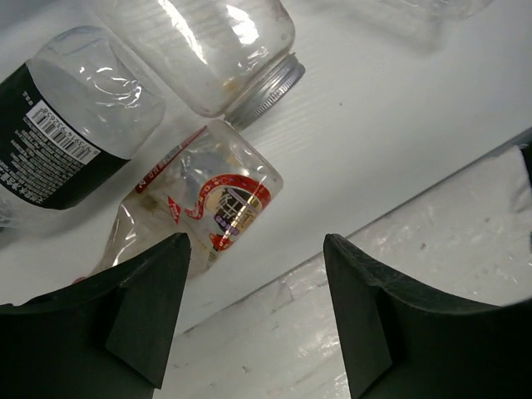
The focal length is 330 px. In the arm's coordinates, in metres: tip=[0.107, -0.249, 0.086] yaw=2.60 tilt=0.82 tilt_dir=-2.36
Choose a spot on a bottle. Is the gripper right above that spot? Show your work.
Bottle: pixel (81, 107)
Spot straight below the gripper: (244, 229)
Error right in the picture ≈ -0.073 m
Error up in the picture ≈ 0.059 m
Picture right, in the arm's axes = (cos(yaw), sin(yaw)) = (cos(2.60), sin(2.60)) = (-0.857, 0.516)
Picture up, in the arm's axes = (-sin(yaw), cos(yaw)) = (-0.516, -0.857)
Move = error right × picture right + error up × picture up = -0.073 × (-0.857, 0.516) + 0.059 × (-0.516, -0.857) = (0.032, -0.088) m
Goal = tip + move = (0.107, -0.249) + (0.032, -0.088) = (0.139, -0.337) m
Distance to move = √(0.032² + (-0.088)²) = 0.094 m
Lined up (within 0.02 m)? 0.094 ≥ 0.02, so no
